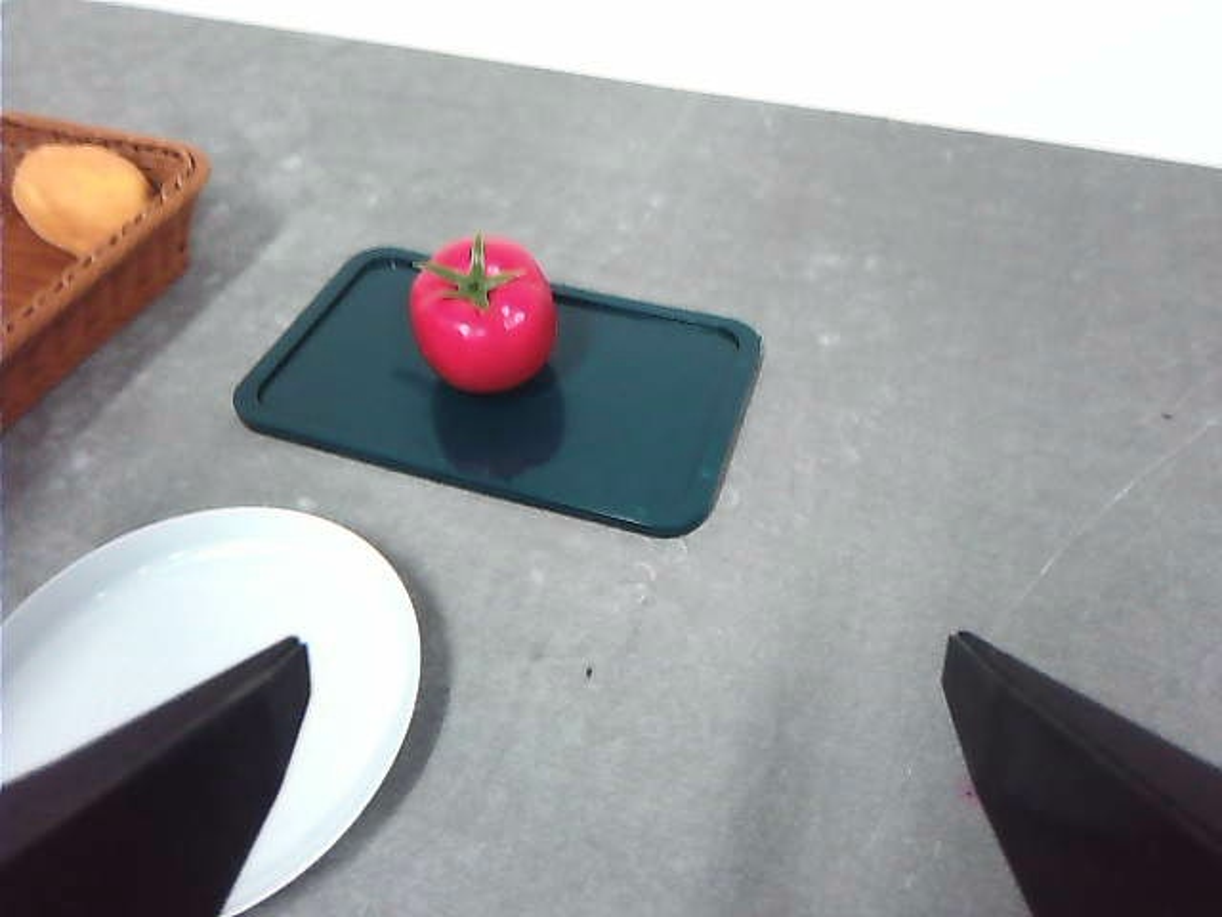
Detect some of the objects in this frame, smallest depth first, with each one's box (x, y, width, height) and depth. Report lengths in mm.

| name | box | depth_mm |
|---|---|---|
| white plate | [0, 508, 420, 409] | 382 |
| red tomato | [409, 235, 149, 159] | 432 |
| brown wicker basket | [0, 113, 210, 315] | 437 |
| dark green tray | [233, 248, 527, 289] | 461 |

